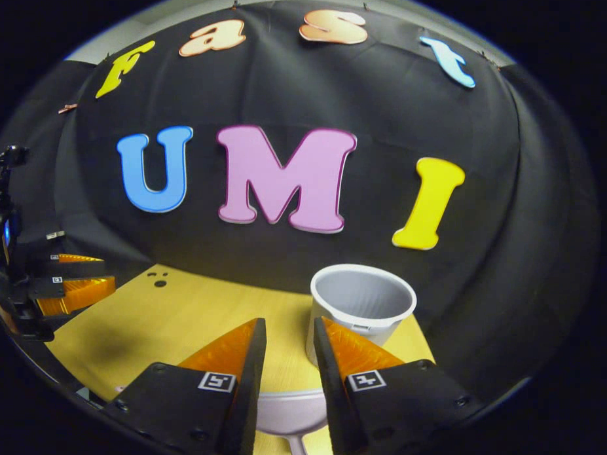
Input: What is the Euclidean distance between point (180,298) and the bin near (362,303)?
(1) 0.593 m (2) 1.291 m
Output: (1) 0.593 m
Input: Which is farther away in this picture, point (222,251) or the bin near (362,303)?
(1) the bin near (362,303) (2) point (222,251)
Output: (2) point (222,251)
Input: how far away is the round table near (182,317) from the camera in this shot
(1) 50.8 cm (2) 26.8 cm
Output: (1) 50.8 cm
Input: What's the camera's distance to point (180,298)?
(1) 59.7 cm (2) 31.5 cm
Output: (1) 59.7 cm
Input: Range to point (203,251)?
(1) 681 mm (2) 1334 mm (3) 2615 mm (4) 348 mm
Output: (1) 681 mm
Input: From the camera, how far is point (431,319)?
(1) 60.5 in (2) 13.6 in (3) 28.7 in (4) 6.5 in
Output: (3) 28.7 in
